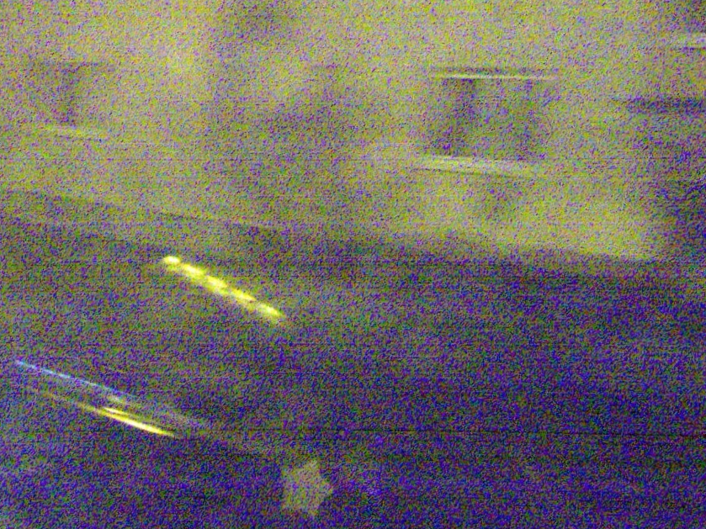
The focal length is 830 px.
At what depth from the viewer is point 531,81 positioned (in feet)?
36.3

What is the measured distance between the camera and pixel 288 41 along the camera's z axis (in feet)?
42.1

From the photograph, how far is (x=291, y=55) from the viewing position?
505 inches

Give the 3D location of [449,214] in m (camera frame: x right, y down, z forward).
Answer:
(1.30, -0.68, 11.53)

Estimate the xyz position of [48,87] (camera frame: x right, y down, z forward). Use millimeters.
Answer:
(-6230, -3469, 16304)

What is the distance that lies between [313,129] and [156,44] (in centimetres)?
511

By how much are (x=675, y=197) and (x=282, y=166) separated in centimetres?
558

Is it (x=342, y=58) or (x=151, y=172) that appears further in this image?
(x=151, y=172)

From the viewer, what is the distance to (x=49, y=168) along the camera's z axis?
1560 cm

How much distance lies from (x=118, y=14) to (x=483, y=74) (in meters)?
7.15

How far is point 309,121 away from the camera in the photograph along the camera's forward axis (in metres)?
12.6

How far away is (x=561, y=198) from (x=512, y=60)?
190cm

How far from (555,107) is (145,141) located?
23.6 ft

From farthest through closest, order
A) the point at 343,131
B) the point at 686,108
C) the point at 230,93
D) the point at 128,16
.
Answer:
the point at 128,16 → the point at 230,93 → the point at 343,131 → the point at 686,108

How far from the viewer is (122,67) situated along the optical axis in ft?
48.0

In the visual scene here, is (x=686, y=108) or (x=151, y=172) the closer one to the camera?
(x=686, y=108)

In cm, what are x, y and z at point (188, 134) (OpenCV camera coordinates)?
(-284, -215, 1392)

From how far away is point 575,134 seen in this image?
1070 cm

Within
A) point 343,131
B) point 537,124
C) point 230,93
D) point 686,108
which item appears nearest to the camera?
point 686,108

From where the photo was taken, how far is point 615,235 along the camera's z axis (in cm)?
1049

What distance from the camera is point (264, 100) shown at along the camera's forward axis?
13.3 meters

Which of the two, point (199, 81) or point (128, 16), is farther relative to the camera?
point (128, 16)

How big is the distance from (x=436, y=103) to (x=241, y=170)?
341 cm
